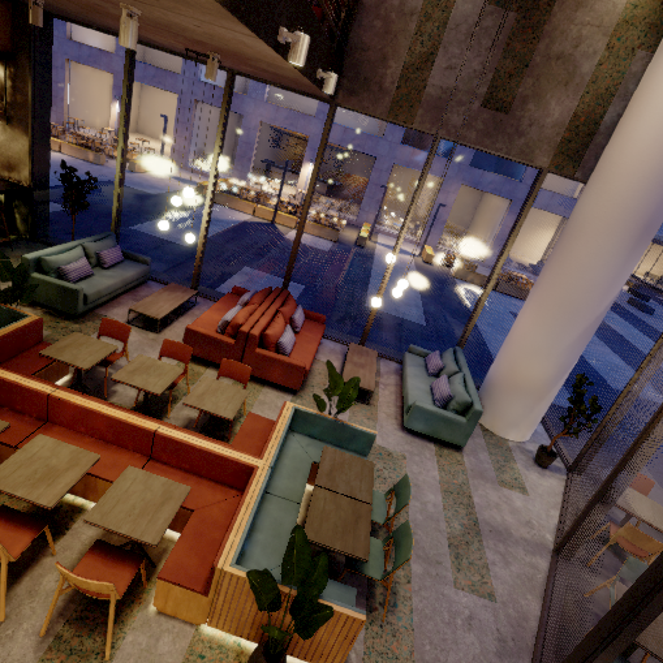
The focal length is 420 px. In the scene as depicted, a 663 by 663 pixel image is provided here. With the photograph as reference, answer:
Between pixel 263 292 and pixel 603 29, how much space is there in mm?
7235

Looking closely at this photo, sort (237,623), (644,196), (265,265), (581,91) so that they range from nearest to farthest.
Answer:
(237,623), (644,196), (581,91), (265,265)

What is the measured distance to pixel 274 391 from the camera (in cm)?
704

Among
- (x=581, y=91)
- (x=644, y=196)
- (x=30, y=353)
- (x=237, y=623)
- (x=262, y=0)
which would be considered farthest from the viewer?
(x=581, y=91)

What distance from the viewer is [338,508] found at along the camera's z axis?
4287mm

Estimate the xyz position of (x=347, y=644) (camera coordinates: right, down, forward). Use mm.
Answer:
(123, 2550, 3512)

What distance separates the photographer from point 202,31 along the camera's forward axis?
396cm

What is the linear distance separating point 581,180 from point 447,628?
23.8ft

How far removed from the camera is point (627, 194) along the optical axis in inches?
239

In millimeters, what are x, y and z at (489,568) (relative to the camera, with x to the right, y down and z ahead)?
(1895, 2850, 5184)

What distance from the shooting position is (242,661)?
3583mm

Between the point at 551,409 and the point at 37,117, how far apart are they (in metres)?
12.8

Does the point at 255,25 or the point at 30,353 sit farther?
the point at 30,353

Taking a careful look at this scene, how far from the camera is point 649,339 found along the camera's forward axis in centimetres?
2048

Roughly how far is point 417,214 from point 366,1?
2603 centimetres

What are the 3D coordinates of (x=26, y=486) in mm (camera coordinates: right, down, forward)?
(-2565, 1297, 3499)

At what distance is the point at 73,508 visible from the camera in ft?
14.0

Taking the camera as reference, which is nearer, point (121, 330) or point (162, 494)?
point (162, 494)

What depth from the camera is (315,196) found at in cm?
2599

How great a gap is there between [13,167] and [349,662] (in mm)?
10766

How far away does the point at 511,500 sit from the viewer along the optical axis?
6.40 meters

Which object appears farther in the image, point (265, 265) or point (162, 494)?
point (265, 265)

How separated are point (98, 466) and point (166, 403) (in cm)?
180
